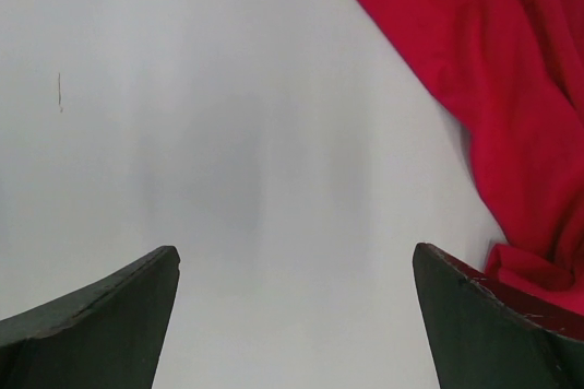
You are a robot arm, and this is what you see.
How far forward along the approach axis does the red cloth located at (517, 30) sit relative to the gripper's fingertips?
Options: 19.0 centimetres | 8.8 centimetres | 41.2 centimetres
Answer:
19.0 centimetres
Estimate the left/right move needed to align the gripper with the red cloth located at (517, 30).
Options: right: 15.0 centimetres | left: 15.0 centimetres
Answer:
right: 15.0 centimetres
